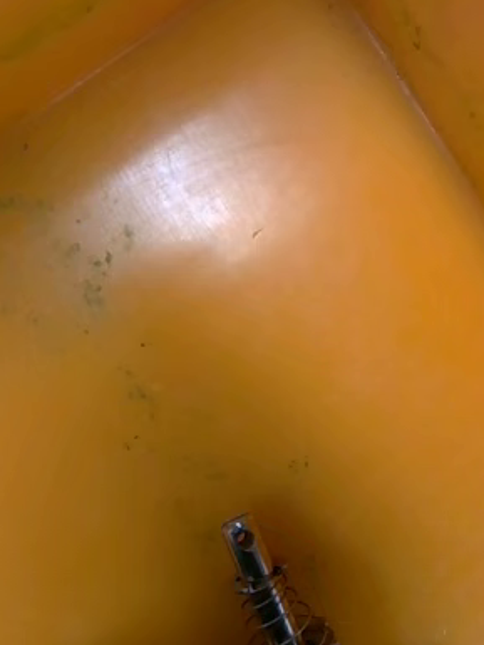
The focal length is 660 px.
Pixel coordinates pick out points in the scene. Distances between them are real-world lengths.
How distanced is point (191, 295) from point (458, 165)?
4.9 cm

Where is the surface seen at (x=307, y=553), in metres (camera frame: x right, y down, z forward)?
(0.011, 0.038, 0.105)

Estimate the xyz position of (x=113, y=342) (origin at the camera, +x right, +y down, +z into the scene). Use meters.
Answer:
(-0.020, 0.003, 0.104)

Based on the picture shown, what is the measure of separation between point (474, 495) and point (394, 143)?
60mm

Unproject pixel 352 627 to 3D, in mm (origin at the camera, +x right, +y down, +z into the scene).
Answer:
(19, 51, 106)

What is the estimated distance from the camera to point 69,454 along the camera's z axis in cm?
10.3

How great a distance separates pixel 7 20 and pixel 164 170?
2.9cm

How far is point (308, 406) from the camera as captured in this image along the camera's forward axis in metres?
0.106

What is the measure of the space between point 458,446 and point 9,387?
0.241 ft

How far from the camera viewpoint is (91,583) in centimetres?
10.2

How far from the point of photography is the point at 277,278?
0.107 meters

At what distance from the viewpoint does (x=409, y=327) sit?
108 millimetres

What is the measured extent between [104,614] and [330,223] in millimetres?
72

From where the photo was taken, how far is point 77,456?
0.337 feet

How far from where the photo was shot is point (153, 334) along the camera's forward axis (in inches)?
4.12

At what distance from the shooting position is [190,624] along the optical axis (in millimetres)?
103

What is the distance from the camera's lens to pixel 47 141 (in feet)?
0.342

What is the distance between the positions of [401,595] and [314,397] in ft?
0.122
